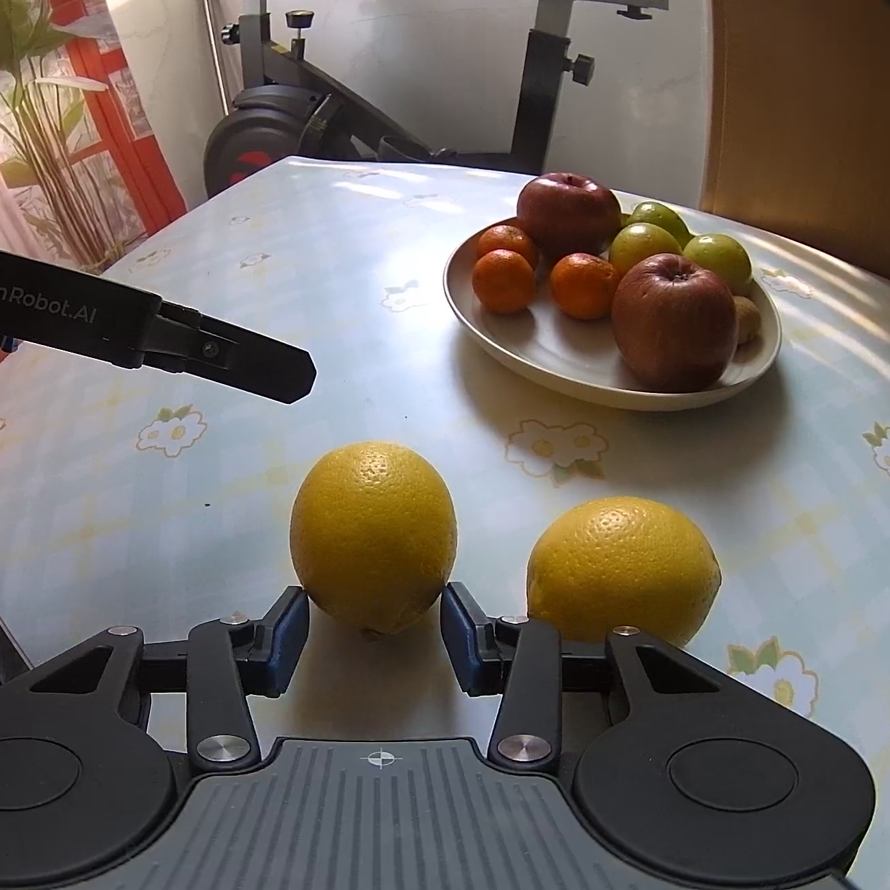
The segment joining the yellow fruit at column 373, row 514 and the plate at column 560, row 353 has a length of 17.2 centimetres.
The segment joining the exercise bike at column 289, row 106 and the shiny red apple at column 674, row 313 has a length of 97.2 centimetres.
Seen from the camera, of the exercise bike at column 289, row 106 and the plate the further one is the exercise bike.
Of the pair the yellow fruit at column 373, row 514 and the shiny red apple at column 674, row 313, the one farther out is the shiny red apple.
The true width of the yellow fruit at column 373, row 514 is 4.5 centimetres.
